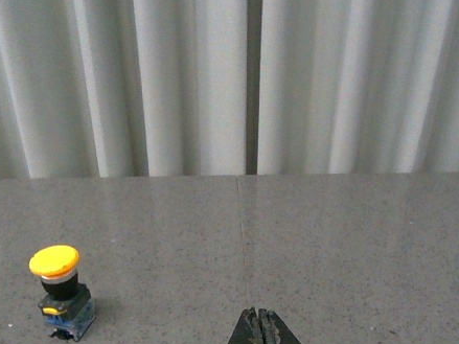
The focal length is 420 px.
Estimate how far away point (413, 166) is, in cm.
67.0
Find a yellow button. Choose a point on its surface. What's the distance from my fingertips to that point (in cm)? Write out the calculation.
Where the fingertips would meet: pixel (242, 322), depth ≈ 10.0 cm
Yellow button: pixel (54, 260), depth ≈ 32.8 cm
Ahead = object depth − fingertip depth = 32.8 − 10.0 = 22.8 cm
Right of the fingertips ≈ -13.0 cm
Down from the fingertips ≈ 0.3 cm
Distance = √(ahead² + right² + down²) = √(22.8² + (-13.0)² + 0.3²) = 26.2 cm
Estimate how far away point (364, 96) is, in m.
0.622
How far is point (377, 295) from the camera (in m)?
0.401
